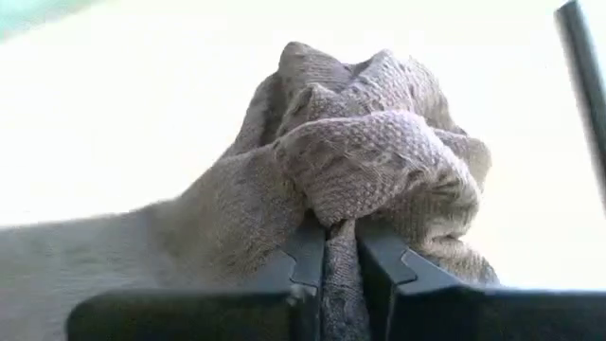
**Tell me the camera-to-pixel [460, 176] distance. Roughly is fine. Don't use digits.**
Ten centimetres.

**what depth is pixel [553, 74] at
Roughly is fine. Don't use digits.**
Thirty centimetres.

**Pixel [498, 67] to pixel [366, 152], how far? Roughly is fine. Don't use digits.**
Twenty-seven centimetres.

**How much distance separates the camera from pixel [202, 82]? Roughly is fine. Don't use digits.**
Nineteen centimetres.

